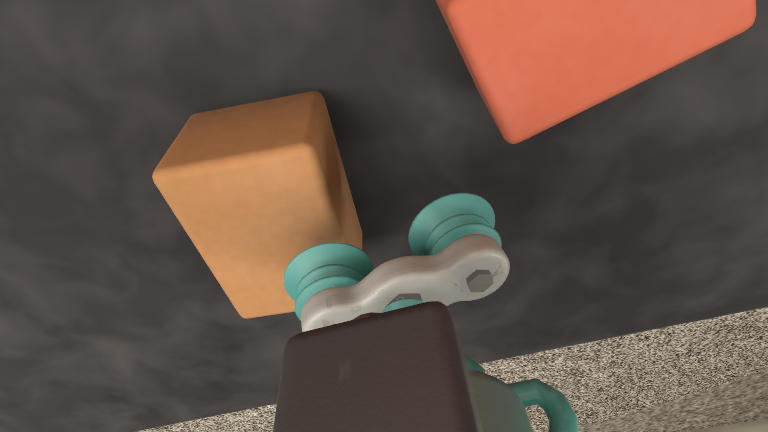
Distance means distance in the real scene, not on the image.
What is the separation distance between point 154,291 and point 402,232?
0.156 metres

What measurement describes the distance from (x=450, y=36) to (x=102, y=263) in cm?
22.3

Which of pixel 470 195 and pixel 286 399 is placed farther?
pixel 470 195

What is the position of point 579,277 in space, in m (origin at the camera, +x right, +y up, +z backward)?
(0.123, -0.039, -0.266)

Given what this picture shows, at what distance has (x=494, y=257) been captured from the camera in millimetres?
130

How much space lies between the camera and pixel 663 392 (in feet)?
6.606

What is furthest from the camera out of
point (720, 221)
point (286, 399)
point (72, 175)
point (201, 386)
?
point (201, 386)

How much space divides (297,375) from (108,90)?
166 millimetres

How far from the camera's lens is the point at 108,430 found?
0.367 metres

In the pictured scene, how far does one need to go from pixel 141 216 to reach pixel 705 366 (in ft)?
7.774

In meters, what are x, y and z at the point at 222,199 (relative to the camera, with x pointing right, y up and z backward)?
(-0.059, 0.006, -0.154)

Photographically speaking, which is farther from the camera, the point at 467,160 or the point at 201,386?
the point at 201,386

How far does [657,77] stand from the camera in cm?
18.4

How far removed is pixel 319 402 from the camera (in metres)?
0.067

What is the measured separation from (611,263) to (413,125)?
6.26 inches

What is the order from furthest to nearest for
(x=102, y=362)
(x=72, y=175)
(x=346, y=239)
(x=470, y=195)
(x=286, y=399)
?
(x=102, y=362), (x=72, y=175), (x=346, y=239), (x=470, y=195), (x=286, y=399)

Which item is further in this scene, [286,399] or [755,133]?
[755,133]

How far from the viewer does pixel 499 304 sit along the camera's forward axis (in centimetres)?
28.0

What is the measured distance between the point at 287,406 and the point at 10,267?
260 millimetres

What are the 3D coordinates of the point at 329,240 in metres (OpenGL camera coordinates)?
(-0.022, -0.010, -0.169)

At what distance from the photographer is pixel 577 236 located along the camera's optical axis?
243mm

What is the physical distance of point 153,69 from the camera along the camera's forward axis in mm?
172

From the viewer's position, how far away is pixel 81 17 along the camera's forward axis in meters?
0.159
